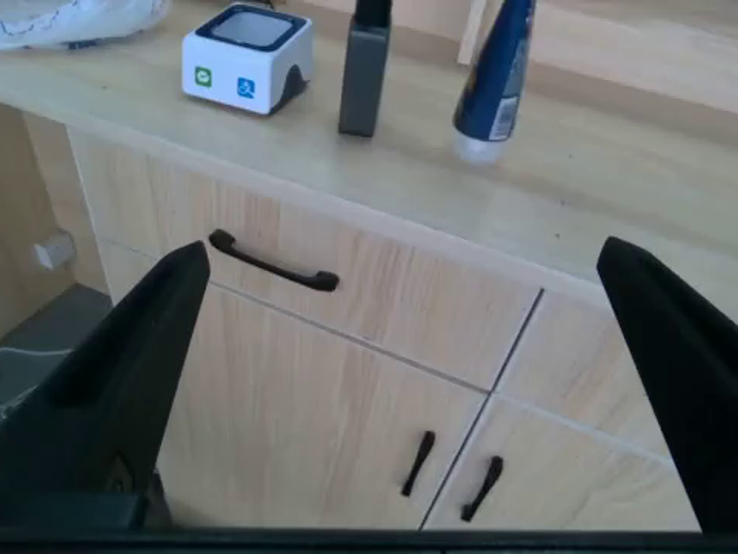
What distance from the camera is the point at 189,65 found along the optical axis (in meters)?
0.475

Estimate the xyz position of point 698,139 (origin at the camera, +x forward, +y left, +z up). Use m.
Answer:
(0.587, -0.387, 0.161)

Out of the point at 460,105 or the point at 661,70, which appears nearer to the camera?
the point at 460,105

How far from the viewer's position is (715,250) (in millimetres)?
426

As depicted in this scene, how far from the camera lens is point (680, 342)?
90 mm

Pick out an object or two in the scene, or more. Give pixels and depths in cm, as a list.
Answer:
- drawer handle (272,265): 46.3 cm

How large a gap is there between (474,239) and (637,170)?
0.809 feet

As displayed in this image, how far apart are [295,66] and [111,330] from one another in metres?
0.474

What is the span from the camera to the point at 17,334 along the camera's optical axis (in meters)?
1.375

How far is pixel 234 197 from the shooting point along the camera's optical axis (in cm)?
43.2

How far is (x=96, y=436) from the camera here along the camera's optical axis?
0.231 feet

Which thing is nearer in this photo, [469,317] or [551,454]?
[469,317]

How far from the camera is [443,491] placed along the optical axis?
587mm

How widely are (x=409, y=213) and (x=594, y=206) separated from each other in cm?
17.6

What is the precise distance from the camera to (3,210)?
1.239 meters

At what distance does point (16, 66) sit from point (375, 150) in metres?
0.372

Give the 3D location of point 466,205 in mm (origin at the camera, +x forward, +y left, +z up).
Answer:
(415, -81, 59)

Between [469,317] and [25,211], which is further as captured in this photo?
[25,211]
